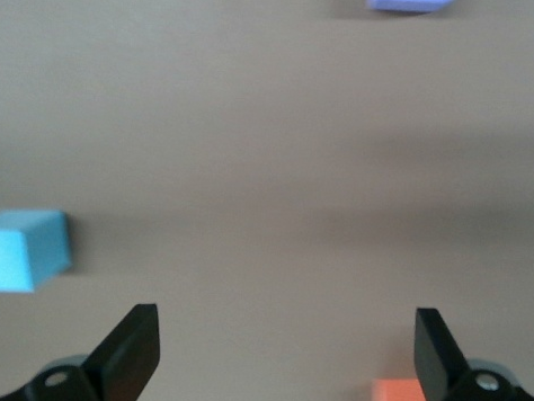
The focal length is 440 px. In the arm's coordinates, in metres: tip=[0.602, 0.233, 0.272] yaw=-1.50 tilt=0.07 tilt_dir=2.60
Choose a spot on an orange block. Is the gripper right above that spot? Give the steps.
Orange block: pixel (398, 398)
Spot straight below the gripper: (317, 168)
Error right in the picture ≈ 0.082 m
Error up in the picture ≈ -0.244 m
Picture right, in the arm's axes = (cos(yaw), sin(yaw)) = (cos(-1.50), sin(-1.50)) = (0.071, -0.997)
Picture up, in the arm's axes = (-sin(yaw), cos(yaw)) = (0.997, 0.071)
Move = error right × picture right + error up × picture up = 0.082 × (0.071, -0.997) + (-0.244) × (0.997, 0.071) = (-0.237, -0.099) m
Target = tip + move = (0.602, 0.233) + (-0.237, -0.099) = (0.365, 0.134) m
Distance to move = √((-0.237)² + (-0.099)²) = 0.257 m
Lined up (within 0.02 m)? 0.257 ≥ 0.02, so no
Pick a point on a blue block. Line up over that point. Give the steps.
Blue block: pixel (15, 250)
Spot straight below the gripper: (317, 168)
Error right in the picture ≈ -0.276 m
Error up in the picture ≈ -0.063 m
Picture right, in the arm's axes = (cos(yaw), sin(yaw)) = (cos(-1.50), sin(-1.50)) = (0.071, -0.997)
Picture up, in the arm's axes = (-sin(yaw), cos(yaw)) = (0.997, 0.071)
Move = error right × picture right + error up × picture up = -0.276 × (0.071, -0.997) + (-0.063) × (0.997, 0.071) = (-0.082, 0.271) m
Target = tip + move = (0.602, 0.233) + (-0.082, 0.271) = (0.520, 0.504) m
Distance to move = √((-0.082)² + 0.271²) = 0.283 m
Lined up to begin with (within 0.02 m)? 0.283 ≥ 0.02, so no
